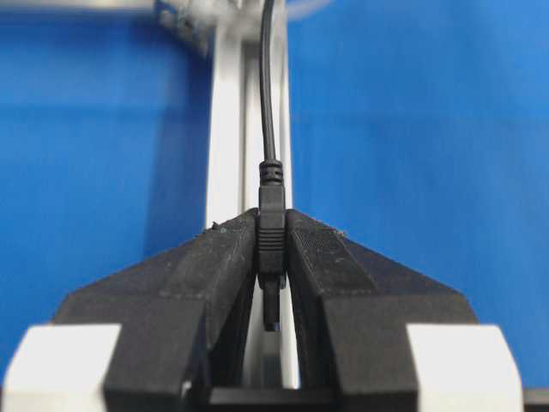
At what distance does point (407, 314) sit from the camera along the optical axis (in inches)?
2.75

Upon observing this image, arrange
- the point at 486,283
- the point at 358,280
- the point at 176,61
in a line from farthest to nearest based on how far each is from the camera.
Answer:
the point at 176,61 → the point at 486,283 → the point at 358,280

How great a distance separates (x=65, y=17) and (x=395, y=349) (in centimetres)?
24.6

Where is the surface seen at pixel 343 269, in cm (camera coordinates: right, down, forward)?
(1.3, 1.1, 9.0)

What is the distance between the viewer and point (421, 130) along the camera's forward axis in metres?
0.235

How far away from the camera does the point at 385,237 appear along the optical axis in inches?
8.20

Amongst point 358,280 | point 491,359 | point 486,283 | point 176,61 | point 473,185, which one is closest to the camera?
point 491,359

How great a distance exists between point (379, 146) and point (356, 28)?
0.232ft

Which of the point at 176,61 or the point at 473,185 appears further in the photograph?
the point at 176,61

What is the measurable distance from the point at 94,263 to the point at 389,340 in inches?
5.94

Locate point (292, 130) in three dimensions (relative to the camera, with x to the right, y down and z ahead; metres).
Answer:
(0.012, -0.030, 0.232)

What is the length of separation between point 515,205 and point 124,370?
0.196 metres

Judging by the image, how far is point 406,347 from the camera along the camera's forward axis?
65 millimetres

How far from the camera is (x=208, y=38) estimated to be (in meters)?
0.233

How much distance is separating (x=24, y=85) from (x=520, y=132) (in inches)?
8.55

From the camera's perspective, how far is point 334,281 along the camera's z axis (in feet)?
0.272

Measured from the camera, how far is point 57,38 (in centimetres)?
25.2

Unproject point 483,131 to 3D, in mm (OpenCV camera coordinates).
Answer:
(95, -31, 237)

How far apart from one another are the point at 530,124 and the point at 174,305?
0.715 ft

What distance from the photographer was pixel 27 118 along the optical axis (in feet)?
0.746

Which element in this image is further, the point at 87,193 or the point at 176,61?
the point at 176,61

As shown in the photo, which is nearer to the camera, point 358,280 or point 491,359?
point 491,359

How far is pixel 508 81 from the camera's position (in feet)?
0.831
